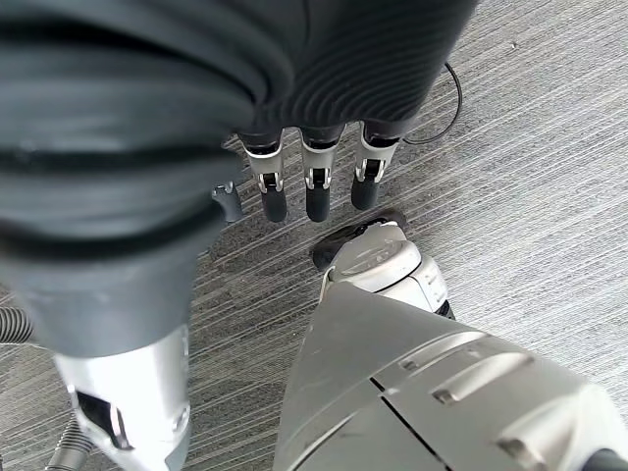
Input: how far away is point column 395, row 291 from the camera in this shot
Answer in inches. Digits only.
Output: 10.6
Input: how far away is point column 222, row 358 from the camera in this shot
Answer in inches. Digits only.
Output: 25.7
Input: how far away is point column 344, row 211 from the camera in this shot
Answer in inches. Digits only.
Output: 22.7
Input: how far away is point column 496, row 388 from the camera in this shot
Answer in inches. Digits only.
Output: 4.1
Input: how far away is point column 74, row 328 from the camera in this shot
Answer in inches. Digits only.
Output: 2.0
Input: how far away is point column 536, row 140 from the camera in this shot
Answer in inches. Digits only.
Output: 20.7
